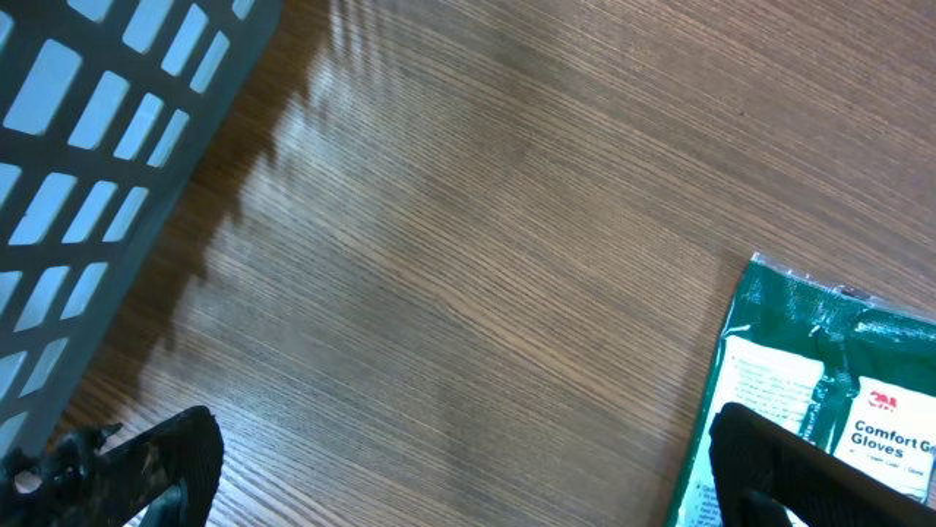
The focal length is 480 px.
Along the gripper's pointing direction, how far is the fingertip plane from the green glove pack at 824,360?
0.132 meters
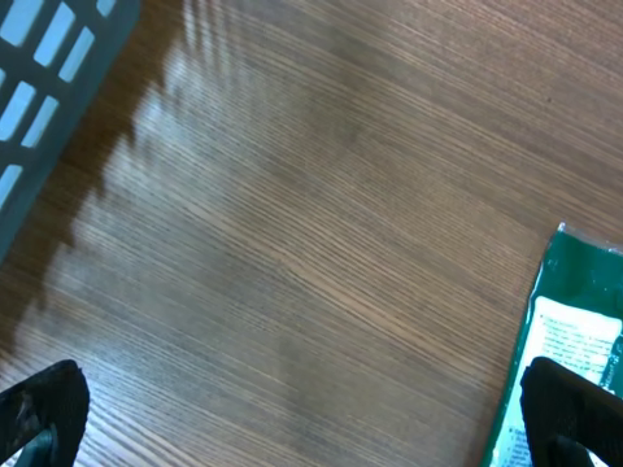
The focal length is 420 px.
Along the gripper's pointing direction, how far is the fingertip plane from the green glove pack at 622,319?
0.132 meters
